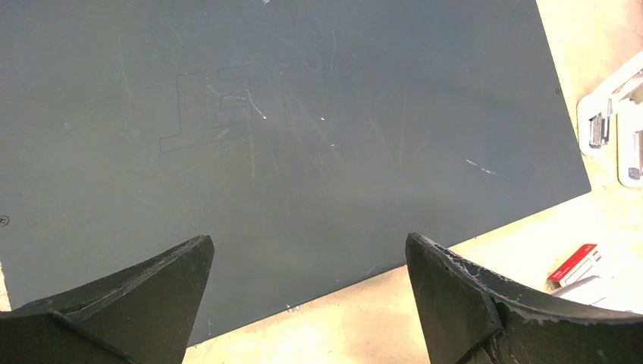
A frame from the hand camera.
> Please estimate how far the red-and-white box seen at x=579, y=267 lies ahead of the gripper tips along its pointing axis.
0.078m
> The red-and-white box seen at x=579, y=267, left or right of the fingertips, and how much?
right: 0.267m
